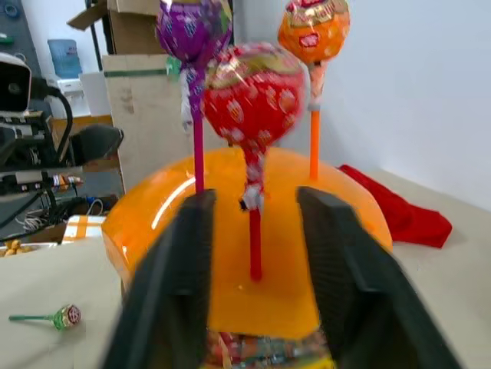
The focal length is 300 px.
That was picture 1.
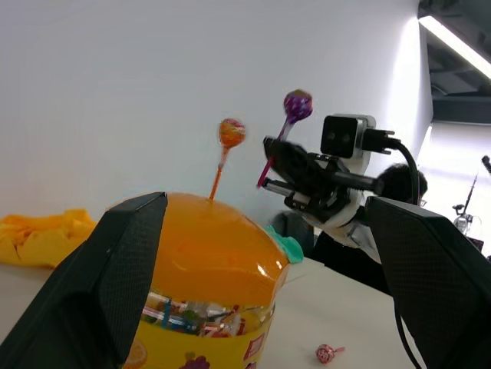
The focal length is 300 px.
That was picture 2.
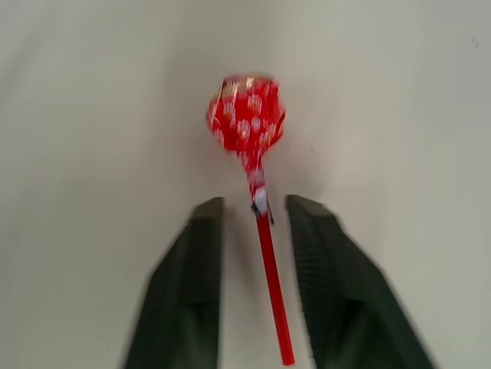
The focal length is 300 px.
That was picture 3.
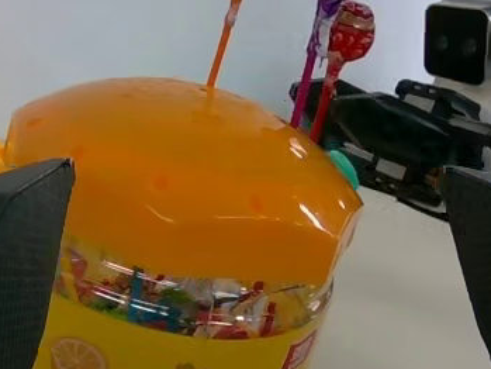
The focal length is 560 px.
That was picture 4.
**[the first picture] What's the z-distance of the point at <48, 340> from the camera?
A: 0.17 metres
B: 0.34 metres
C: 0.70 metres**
B

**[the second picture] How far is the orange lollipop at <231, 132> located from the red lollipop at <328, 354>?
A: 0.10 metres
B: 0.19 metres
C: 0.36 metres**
C

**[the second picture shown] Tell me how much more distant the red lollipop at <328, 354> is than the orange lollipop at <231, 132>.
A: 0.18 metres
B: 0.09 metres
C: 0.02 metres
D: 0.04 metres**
A

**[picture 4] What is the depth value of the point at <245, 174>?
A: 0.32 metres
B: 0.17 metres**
B

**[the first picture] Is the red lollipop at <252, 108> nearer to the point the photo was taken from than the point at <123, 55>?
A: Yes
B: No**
A

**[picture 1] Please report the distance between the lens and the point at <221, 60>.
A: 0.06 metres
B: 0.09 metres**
B

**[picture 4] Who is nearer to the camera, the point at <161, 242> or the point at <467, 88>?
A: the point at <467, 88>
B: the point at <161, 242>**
B

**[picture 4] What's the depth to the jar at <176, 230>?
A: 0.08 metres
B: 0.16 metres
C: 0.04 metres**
B

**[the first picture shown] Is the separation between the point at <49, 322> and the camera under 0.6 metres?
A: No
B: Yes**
B

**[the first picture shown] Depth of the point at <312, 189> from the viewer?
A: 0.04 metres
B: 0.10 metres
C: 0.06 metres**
B

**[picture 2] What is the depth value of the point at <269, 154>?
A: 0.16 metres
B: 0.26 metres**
B

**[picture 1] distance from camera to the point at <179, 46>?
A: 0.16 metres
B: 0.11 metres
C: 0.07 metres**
B

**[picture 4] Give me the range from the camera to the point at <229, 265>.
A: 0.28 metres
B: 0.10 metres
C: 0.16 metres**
C

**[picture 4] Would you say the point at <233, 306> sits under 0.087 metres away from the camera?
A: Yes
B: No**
B

